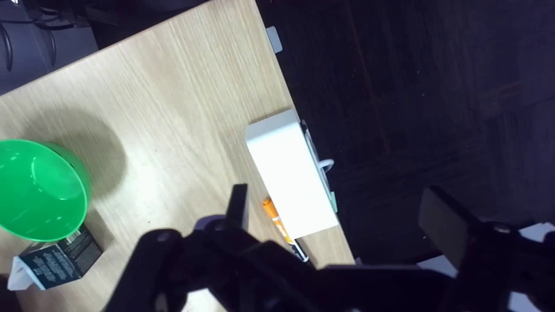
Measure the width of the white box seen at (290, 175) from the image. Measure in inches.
around 3.0 inches
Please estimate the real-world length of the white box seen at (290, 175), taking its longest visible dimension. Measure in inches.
around 7.0 inches
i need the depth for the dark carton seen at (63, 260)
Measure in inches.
around 19.1 inches
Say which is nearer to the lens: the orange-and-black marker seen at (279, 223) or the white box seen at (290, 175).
the white box
